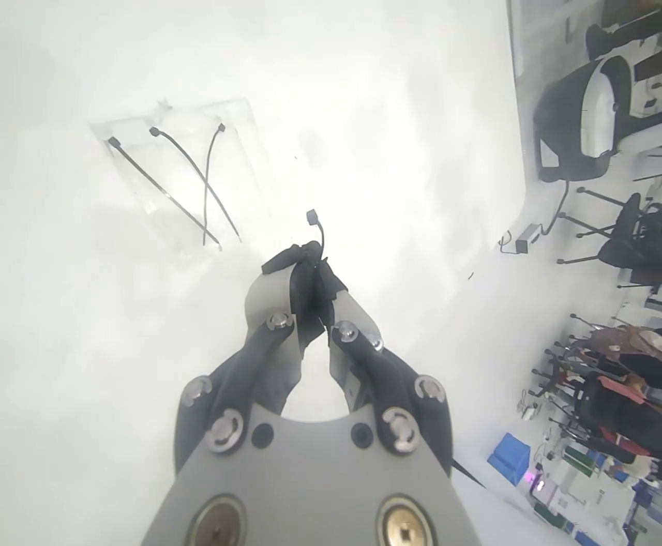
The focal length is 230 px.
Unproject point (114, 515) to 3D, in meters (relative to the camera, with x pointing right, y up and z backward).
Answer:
(-0.182, -0.217, -0.205)

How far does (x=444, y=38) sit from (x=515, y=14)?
1841 mm

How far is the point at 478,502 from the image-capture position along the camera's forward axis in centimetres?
27.7

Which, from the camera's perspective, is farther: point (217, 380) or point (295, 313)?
point (295, 313)

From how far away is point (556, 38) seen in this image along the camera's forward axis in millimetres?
1537

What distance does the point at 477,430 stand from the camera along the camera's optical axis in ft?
7.490

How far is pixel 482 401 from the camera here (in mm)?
2188

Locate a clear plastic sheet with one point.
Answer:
[237,133]

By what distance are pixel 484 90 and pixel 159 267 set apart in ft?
1.591

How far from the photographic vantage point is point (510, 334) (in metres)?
2.194

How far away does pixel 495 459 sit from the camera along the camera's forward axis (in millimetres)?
2706

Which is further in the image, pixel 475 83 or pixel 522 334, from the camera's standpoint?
pixel 522 334

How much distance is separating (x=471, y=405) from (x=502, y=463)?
1.376 metres

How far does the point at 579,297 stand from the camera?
2.927 metres

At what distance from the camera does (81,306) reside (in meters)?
0.170

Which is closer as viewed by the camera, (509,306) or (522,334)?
(509,306)

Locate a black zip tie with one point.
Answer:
(312,218)

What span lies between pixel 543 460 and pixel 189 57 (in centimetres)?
547.8

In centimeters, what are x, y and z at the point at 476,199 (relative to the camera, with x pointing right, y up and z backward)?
(26.7, 12.0, -38.9)
